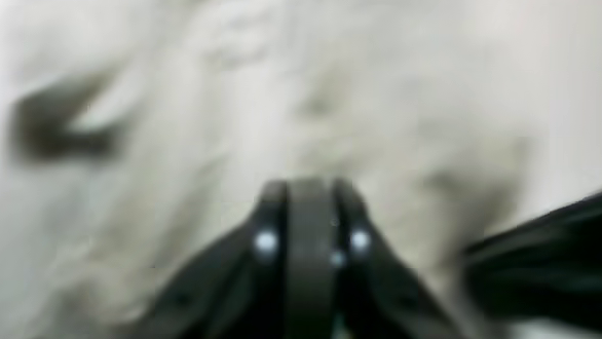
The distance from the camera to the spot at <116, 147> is 18.3 cm.
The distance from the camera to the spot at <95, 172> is 18.2 cm.
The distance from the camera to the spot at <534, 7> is 31.6 cm.
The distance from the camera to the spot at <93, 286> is 17.0 cm.
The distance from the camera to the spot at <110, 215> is 17.7 cm.
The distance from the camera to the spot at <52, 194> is 17.8 cm.
